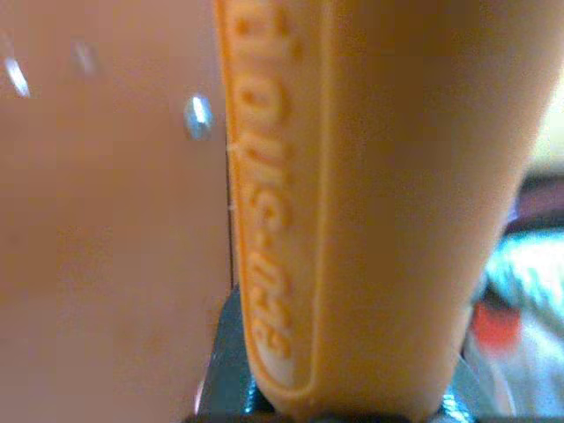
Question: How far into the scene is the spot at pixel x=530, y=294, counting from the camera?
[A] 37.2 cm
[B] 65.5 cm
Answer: B

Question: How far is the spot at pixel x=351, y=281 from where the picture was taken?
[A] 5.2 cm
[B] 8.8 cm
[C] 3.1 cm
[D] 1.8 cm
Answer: A

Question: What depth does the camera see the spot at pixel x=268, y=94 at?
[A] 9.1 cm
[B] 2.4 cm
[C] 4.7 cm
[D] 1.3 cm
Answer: C

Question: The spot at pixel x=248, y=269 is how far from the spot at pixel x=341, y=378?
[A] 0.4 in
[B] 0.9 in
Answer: B

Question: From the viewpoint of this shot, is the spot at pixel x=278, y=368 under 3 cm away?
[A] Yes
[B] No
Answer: B

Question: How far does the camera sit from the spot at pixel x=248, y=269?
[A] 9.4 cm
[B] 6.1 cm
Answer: B

